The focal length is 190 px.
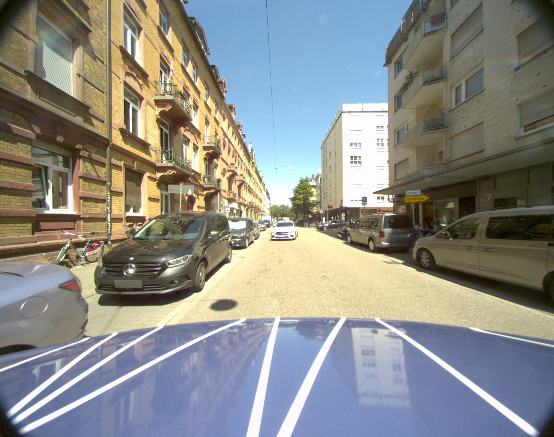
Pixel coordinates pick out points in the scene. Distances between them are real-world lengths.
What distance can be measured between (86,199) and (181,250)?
18.4 feet

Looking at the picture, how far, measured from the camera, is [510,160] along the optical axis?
6.71 m

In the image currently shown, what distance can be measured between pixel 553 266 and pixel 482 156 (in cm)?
826

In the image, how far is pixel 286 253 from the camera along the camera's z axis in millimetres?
9549

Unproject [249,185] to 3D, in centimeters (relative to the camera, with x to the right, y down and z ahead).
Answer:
(-617, -737, 4134)

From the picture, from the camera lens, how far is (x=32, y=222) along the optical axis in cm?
528

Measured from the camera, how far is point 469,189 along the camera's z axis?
9.99 m

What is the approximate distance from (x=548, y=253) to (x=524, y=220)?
2.33 ft

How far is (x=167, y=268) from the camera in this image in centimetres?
322

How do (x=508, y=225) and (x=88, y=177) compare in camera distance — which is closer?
(x=508, y=225)

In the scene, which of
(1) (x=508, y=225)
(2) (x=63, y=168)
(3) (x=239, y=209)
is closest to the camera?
(1) (x=508, y=225)

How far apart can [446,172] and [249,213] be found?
116ft

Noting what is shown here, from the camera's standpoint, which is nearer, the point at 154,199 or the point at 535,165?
the point at 535,165

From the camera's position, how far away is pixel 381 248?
8.48 m

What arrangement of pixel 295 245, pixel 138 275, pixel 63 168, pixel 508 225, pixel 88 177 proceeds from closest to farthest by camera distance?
pixel 138 275
pixel 508 225
pixel 63 168
pixel 88 177
pixel 295 245

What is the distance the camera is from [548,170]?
7.05 m

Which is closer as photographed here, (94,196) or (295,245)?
(94,196)

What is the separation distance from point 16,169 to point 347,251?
40.2 feet

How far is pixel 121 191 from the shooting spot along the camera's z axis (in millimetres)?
8356

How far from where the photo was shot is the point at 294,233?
14.7 metres

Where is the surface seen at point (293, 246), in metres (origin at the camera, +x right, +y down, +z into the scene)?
(0.96, 1.57, 11.79)

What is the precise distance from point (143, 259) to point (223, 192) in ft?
67.0

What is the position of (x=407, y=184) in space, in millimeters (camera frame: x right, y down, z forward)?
(7808, -2206, 11729)
